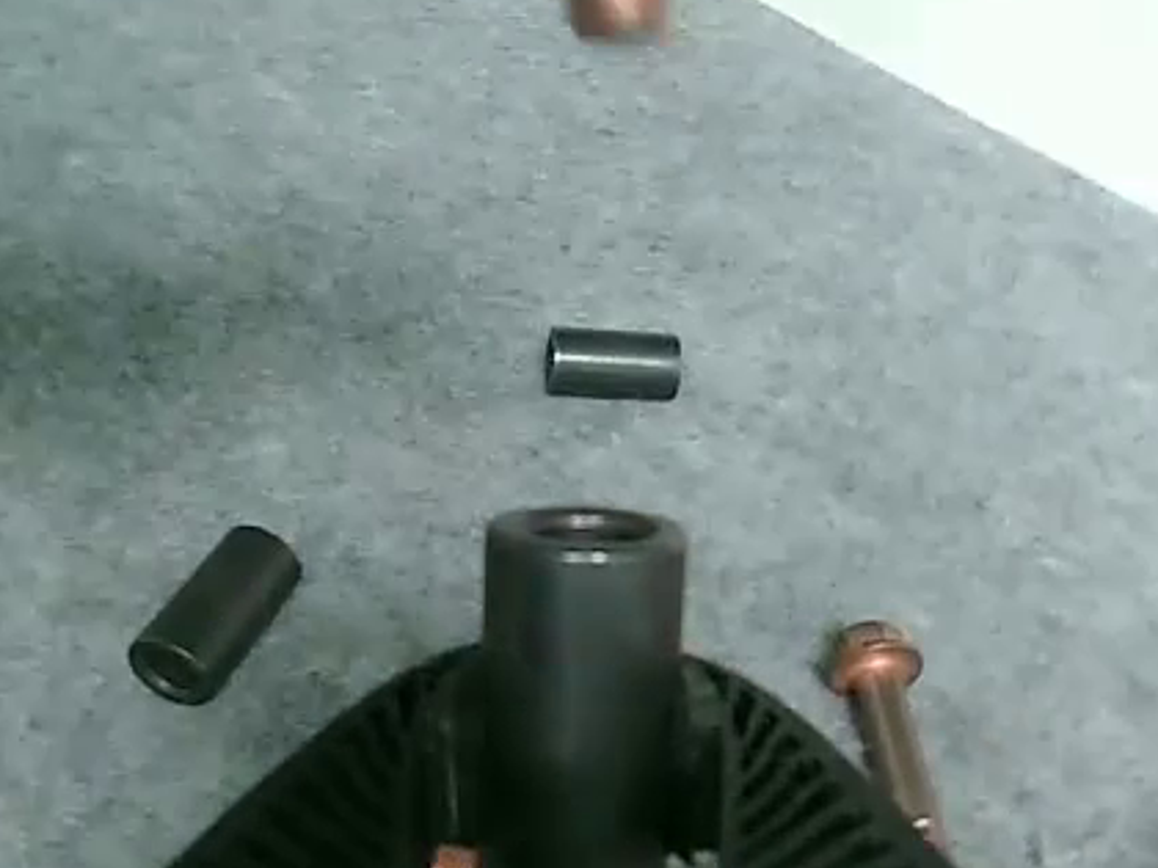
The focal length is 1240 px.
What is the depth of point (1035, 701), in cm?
27.3
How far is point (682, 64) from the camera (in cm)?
50.1
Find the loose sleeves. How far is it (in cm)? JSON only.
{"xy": [610, 365], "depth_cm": 31.8}
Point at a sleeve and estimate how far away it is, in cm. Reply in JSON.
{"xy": [583, 580], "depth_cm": 11.3}
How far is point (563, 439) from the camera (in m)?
0.31
